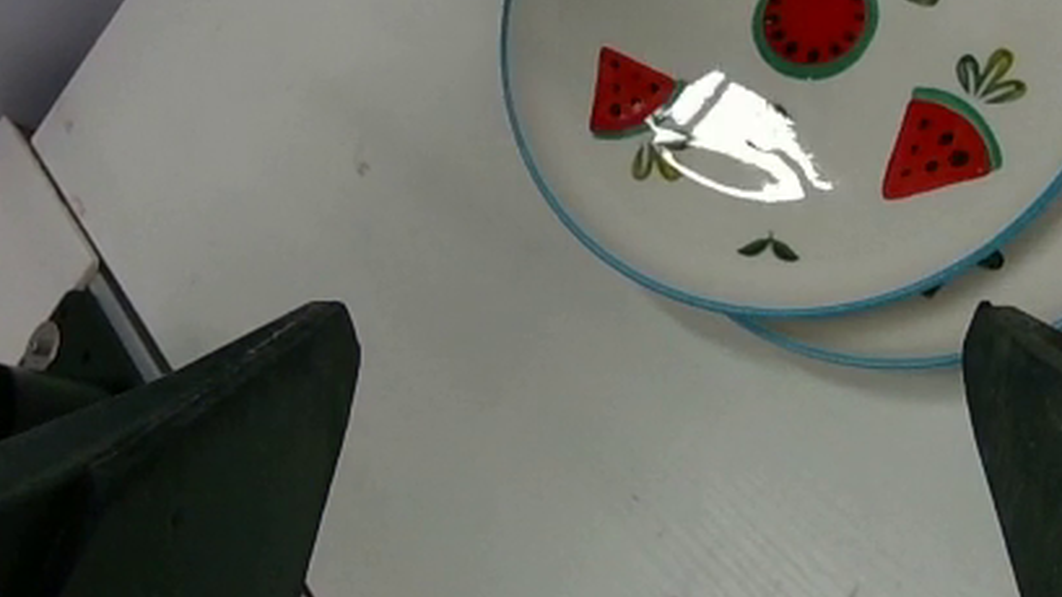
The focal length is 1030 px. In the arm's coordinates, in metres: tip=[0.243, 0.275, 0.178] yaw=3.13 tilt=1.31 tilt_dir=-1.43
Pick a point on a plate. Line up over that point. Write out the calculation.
Plate: at (814, 50)
Going straight down, the gripper lands at: (970, 471)
Gap right in the picture ≈ -0.028 m
Gap up in the picture ≈ 0.133 m
Picture right, in the arm's axes = (cos(yaw), sin(yaw)) = (cos(3.13), sin(3.13)) = (-1.000, 0.012)
Picture up, in the arm's axes = (-sin(yaw), cos(yaw)) = (-0.012, -1.000)
Move = gap right × picture right + gap up × picture up = -0.028 × (-1.000, 0.012) + 0.133 × (-0.012, -1.000) = (0.026, -0.133) m
Target = tip + move = (0.243, 0.275) + (0.026, -0.133) = (0.269, 0.142) m
Distance to move = √(0.026² + (-0.133)²) = 0.136 m
Lined up before moving (within 0.02 m)? 0.136 ≥ 0.02, so no
